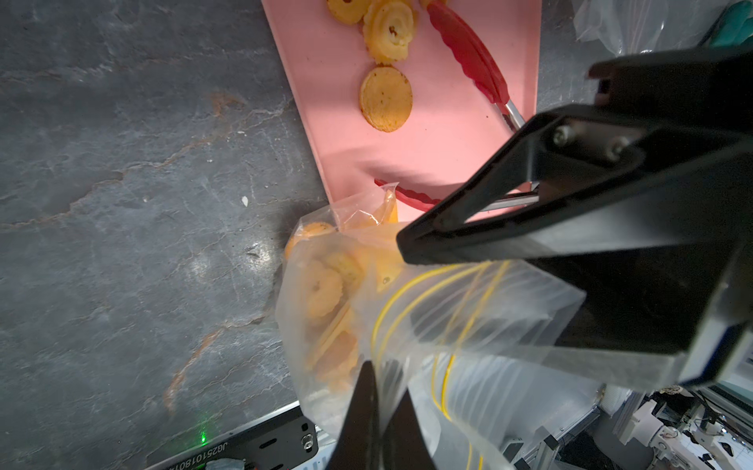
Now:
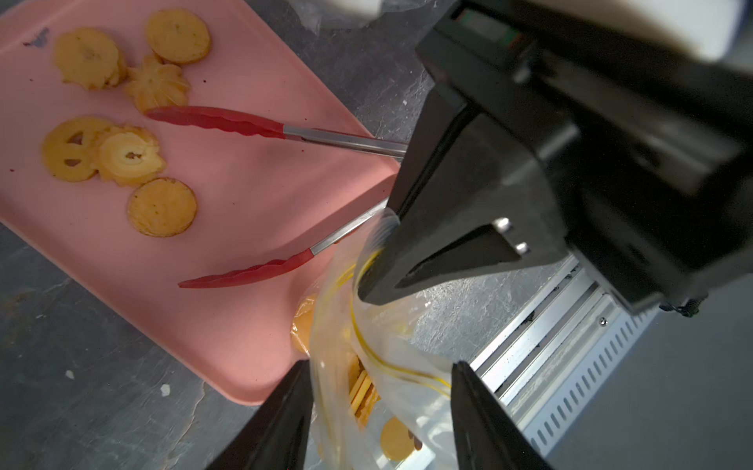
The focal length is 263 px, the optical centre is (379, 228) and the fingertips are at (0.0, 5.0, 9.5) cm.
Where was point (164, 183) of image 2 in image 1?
[399, 78]
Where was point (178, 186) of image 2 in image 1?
[406, 89]
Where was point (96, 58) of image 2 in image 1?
out of view
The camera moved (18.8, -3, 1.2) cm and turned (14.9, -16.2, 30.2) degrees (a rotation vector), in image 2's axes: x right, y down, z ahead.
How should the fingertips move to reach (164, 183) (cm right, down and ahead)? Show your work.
Same point in image 1: (399, 78)
Lens distortion: small
Without the rotation = (399, 78) rotated by (-14.9, 16.2, -30.2) degrees = (411, 145)
Parallax in x = 411 − 164 = 247 px
Pixels from centre = 411 − 379 = 32 px
Depth = (focal length × move right − pixels from centre × move ahead) / parallax = (263 × 18.8 − 32 × 1.2) / 247 = (4944.4 − 38.4) / 247 = 4906 / 247 = 19.9 cm
Right of the camera ≈ -16.3 cm
Down from the camera ≈ -3.1 cm
From the fingertips = (right, down, depth) − fingertips = (-16.3, -3.1, 19.9) − (0.0, 5.0, 9.5) = (-16.3, -8.1, 10.4) cm
Is that point where the fingertips would close? no
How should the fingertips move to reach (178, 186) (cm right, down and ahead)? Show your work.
Same point in image 1: (406, 89)
Lens distortion: small
Without the rotation = (406, 89) rotated by (-14.9, 16.2, -30.2) degrees = (422, 149)
Parallax in x = 422 − 178 = 244 px
Pixels from centre = 422 − 379 = 43 px
Depth = (focal length × move right − pixels from centre × move ahead) / parallax = (263 × 18.8 − 43 × 1.2) / 244 = (4944.4 − 51.6) / 244 = 4892.8 / 244 = 20.1 cm
Right of the camera ≈ -15.4 cm
Down from the camera ≈ -2.9 cm
From the fingertips = (right, down, depth) − fingertips = (-15.4, -2.9, 20.1) − (0.0, 5.0, 9.5) = (-15.4, -7.9, 10.6) cm
Is that point where the fingertips would close? no
